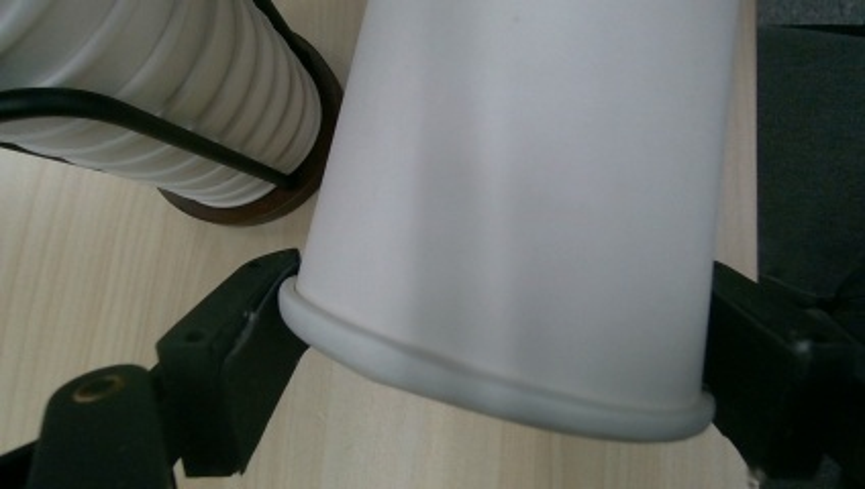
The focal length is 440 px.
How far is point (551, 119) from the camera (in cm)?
5.8
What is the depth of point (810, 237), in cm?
27.7
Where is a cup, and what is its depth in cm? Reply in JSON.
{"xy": [521, 204], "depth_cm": 5.7}
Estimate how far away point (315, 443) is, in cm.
20.9
